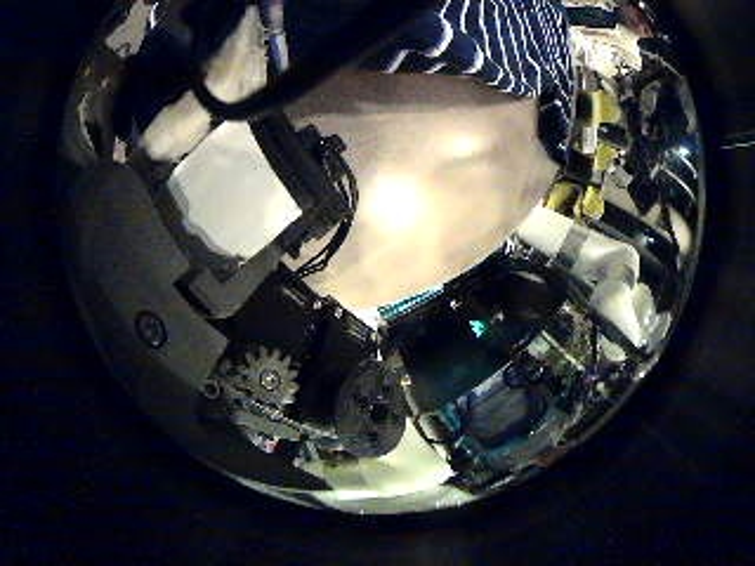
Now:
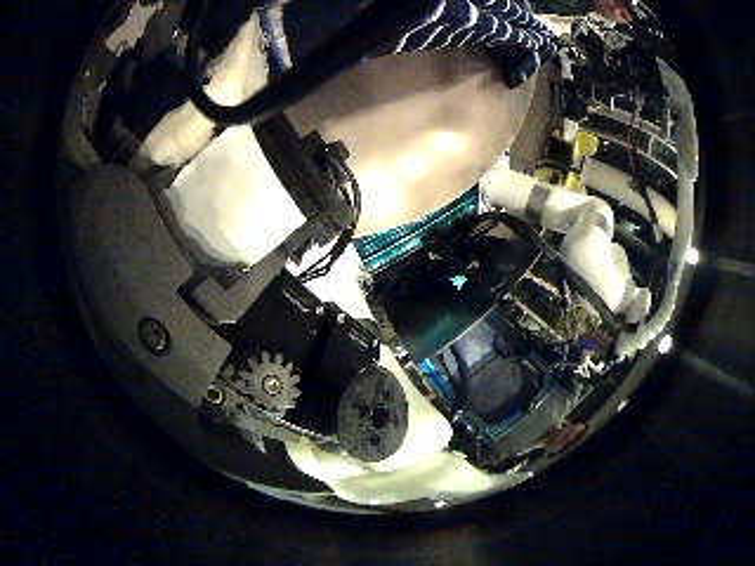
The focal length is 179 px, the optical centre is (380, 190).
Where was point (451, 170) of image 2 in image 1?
[489, 227]
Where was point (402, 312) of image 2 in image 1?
[419, 359]
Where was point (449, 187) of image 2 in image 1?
[484, 244]
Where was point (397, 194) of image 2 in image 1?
[427, 263]
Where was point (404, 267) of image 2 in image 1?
[423, 311]
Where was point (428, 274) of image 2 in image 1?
[447, 318]
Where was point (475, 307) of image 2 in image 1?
[493, 358]
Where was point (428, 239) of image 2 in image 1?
[449, 285]
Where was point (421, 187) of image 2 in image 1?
[454, 251]
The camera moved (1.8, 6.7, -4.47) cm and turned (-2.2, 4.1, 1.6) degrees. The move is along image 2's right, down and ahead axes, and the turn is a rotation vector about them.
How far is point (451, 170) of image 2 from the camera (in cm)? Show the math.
In image 1: (489, 227)
Lens distortion: too large to triangulate
Depth ≈ 26.6 cm
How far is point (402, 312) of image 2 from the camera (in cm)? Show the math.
In image 1: (419, 359)
Lens distortion: too large to triangulate
Depth ≈ 34.8 cm
